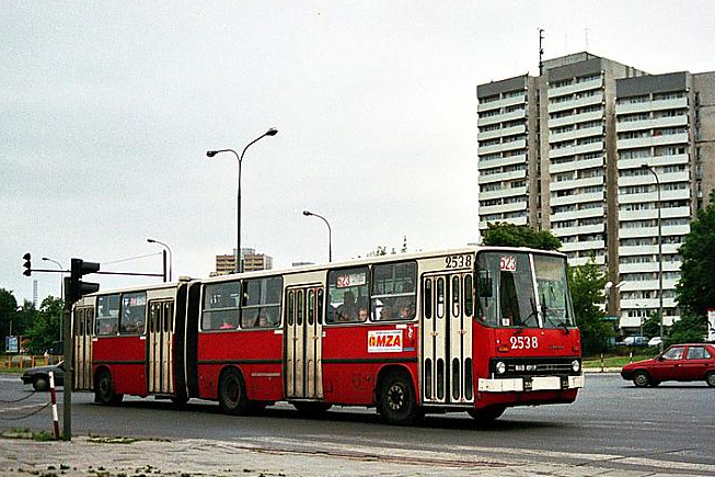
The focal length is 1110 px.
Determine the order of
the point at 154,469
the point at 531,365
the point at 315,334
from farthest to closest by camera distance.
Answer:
1. the point at 315,334
2. the point at 531,365
3. the point at 154,469

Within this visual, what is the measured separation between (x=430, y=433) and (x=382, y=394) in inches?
95.8

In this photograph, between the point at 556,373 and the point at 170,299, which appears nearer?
the point at 556,373

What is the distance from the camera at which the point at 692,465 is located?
44.7ft

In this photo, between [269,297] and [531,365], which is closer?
[531,365]

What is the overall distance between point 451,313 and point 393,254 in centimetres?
219

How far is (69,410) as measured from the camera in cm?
1690

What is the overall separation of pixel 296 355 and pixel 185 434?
454cm

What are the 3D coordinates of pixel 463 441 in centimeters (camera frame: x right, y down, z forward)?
(169, 323, 1768)

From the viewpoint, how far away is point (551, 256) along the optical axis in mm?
20551

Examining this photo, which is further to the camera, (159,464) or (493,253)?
(493,253)

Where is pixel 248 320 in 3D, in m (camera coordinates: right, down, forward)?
(-2.50, 1.88, 25.42)

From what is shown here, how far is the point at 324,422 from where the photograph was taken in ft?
75.1

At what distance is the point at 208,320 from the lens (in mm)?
26747

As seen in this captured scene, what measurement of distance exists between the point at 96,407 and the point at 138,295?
3.28 metres

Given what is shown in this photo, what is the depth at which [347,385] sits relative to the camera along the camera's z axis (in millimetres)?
22204

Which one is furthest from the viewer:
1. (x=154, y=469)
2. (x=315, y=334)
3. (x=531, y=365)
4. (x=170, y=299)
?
(x=170, y=299)

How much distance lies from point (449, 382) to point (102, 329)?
14201mm

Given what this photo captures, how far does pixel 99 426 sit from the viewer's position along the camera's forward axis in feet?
72.9

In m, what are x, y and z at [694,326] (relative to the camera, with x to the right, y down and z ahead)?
(24.21, 6.29, 79.51)

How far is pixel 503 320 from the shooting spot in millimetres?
19531

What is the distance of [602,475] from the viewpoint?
12.2 m

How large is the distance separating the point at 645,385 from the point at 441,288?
20530mm
